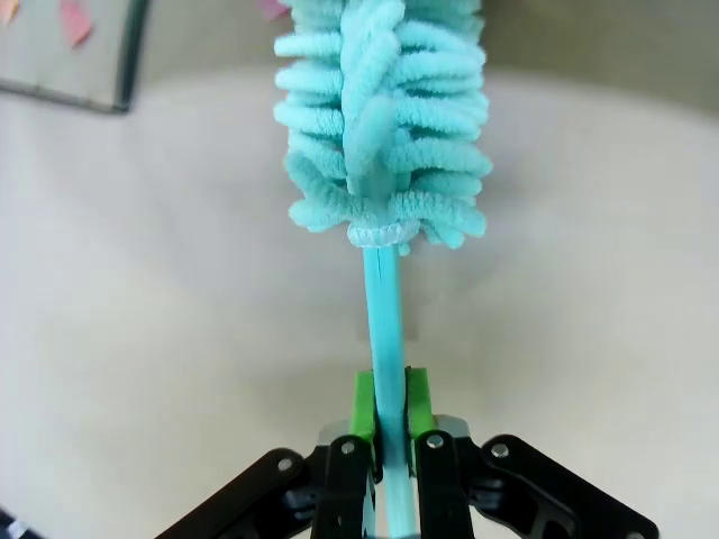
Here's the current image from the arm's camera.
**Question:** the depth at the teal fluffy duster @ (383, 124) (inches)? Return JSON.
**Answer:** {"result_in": 4.4}

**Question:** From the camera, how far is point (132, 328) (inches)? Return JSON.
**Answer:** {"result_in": 7.9}

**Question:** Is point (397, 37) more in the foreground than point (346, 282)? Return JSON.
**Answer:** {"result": true}

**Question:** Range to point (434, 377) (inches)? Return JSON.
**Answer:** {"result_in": 7.2}

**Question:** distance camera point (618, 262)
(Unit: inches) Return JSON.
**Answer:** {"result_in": 6.5}

